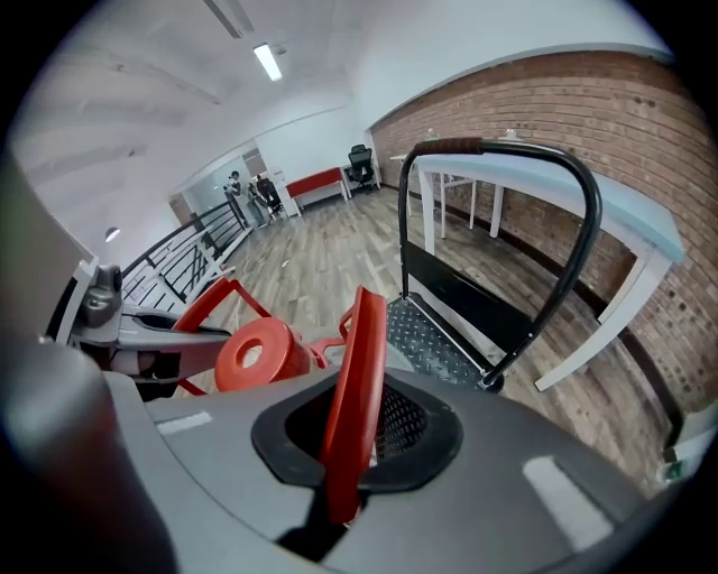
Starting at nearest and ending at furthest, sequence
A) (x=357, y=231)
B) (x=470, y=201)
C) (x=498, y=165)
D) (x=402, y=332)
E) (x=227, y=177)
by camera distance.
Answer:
(x=498, y=165), (x=402, y=332), (x=470, y=201), (x=357, y=231), (x=227, y=177)

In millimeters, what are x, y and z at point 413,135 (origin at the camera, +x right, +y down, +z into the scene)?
(691, -2042, 1814)

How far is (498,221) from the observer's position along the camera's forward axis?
1172 millimetres

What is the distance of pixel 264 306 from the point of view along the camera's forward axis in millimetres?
1360

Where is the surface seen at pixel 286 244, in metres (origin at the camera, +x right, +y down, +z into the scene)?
(-1.130, -0.581, 2.346)

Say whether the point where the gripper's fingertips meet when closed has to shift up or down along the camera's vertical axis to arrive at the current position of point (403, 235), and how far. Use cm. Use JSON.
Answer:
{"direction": "up", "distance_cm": 22.3}

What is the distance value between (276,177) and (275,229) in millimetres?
1272

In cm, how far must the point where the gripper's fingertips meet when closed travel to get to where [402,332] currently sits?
63.9

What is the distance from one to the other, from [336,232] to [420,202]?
4.372 ft

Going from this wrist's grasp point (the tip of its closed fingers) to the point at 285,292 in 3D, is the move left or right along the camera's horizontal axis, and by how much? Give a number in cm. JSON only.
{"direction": "left", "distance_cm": 69.0}

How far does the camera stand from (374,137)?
10.056ft

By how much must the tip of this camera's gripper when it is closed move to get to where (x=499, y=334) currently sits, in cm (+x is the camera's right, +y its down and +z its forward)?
(33.4, 6.8, 22.3)

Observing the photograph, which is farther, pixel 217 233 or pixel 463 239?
pixel 217 233

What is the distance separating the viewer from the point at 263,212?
13.031 ft

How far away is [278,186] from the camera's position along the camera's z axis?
11.066 feet

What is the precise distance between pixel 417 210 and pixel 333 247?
4.060 ft

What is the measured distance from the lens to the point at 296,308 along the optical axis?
4.048 ft

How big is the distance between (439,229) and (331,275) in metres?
1.17

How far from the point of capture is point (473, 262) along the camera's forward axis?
1.12m

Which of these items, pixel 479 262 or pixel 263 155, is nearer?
pixel 479 262

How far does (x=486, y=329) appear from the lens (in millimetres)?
368

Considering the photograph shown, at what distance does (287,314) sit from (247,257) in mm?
1973

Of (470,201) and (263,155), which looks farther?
(263,155)

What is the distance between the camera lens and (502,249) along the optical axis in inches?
45.03

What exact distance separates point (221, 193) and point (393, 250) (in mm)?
5248

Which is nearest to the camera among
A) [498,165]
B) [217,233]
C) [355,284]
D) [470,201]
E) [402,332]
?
[498,165]

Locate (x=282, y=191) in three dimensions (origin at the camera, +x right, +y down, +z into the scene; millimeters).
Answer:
(-1888, -2179, 3443)
